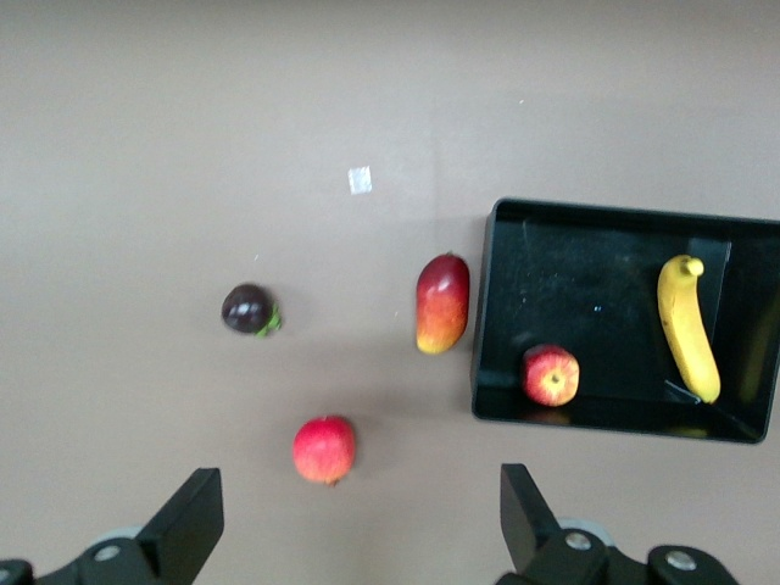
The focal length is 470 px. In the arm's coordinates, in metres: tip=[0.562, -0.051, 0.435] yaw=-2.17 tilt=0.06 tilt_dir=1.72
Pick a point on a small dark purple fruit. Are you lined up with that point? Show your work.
Small dark purple fruit: pixel (250, 311)
Spot straight below the gripper: (401, 301)
Gap right in the picture: about -0.175 m
Gap up in the picture: about -0.002 m
Picture right, in the arm's axes = (cos(yaw), sin(yaw)) = (cos(-2.17), sin(-2.17)) = (-0.564, -0.826)
Picture up, in the arm's axes = (-sin(yaw), cos(yaw)) = (0.826, -0.564)
Move = gap right * picture right + gap up * picture up = -0.175 * (-0.564, -0.826) + (-0.002) * (0.826, -0.564) = (0.097, 0.146) m
New position = tip + move = (0.562, -0.051) + (0.097, 0.146) = (0.659, 0.095) m
Distance to move = sqrt(0.097^2 + 0.146^2) = 0.175 m
Lined up (within 0.02 m)? 0.175 >= 0.02, so no
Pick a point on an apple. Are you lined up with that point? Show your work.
Apple: pixel (551, 368)
Spot straight below the gripper: (401, 301)
Gap right in the picture: about 0.172 m
Gap up in the picture: about -0.070 m
Picture right, in the arm's axes = (cos(yaw), sin(yaw)) = (cos(-2.17), sin(-2.17)) = (-0.564, -0.826)
Picture up, in the arm's axes = (-sin(yaw), cos(yaw)) = (0.826, -0.564)
Move = gap right * picture right + gap up * picture up = 0.172 * (-0.564, -0.826) + (-0.070) * (0.826, -0.564) = (-0.155, -0.103) m
New position = tip + move = (0.562, -0.051) + (-0.155, -0.103) = (0.407, -0.154) m
Distance to move = sqrt((-0.155)^2 + (-0.103)^2) = 0.186 m
Lined up (within 0.02 m)? 0.186 >= 0.02, so no
